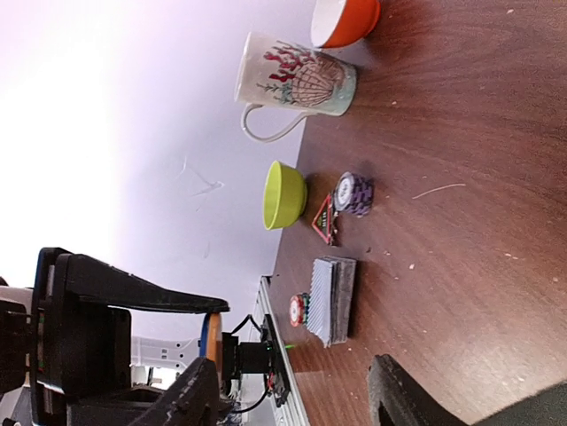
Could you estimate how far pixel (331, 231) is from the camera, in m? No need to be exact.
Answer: It's roughly 0.36 m from the lens.
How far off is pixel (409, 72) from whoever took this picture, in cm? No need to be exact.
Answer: It's roughly 24 cm from the lens.
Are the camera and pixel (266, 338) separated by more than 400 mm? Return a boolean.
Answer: true
